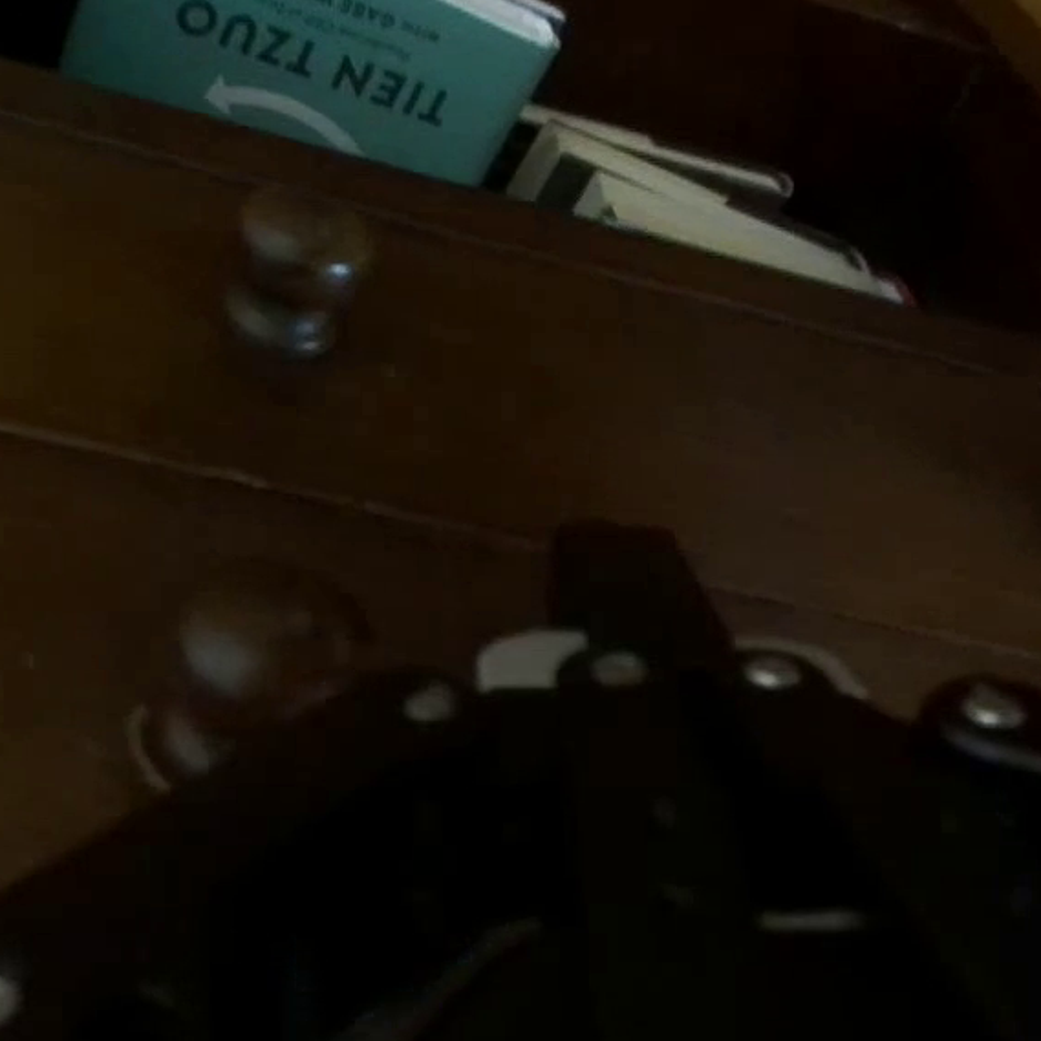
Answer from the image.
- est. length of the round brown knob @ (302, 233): 2.9 cm.
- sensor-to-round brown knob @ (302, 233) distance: 23.9 cm.
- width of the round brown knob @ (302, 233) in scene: 2.0 cm.
